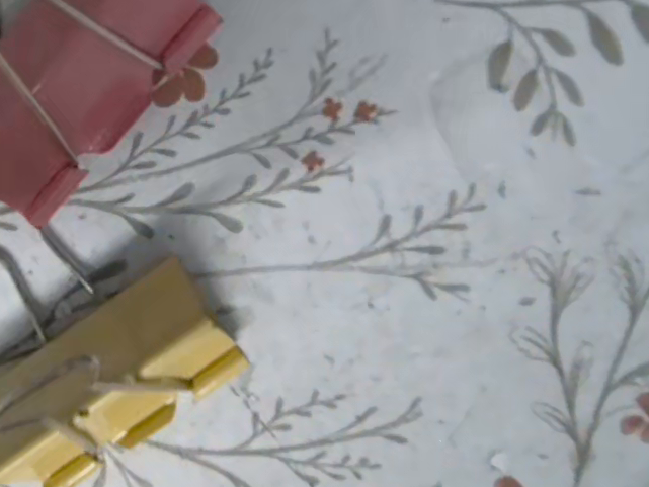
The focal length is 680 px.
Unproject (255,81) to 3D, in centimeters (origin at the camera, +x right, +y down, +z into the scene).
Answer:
(-1.4, -3.0, 13.6)

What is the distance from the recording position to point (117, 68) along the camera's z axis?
0.382 feet

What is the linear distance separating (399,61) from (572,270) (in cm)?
5.7

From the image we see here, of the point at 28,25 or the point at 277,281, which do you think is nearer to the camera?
the point at 28,25

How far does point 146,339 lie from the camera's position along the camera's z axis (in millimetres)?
128

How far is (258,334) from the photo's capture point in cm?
15.2

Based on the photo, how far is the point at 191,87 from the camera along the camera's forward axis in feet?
0.434

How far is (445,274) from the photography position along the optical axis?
16.2cm

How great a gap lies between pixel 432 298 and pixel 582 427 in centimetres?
4.6

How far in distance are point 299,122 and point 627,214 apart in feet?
0.234

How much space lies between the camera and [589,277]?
6.79 inches

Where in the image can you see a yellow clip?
[109,389]

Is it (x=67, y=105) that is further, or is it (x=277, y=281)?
(x=277, y=281)

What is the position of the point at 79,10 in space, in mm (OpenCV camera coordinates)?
(-41, -37, 108)

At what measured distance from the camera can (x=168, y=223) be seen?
139mm

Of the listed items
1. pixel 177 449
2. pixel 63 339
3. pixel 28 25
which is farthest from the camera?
pixel 177 449

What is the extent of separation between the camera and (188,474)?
0.515 ft

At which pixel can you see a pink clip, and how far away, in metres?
(79, 70), 0.111 metres

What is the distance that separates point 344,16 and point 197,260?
54 millimetres
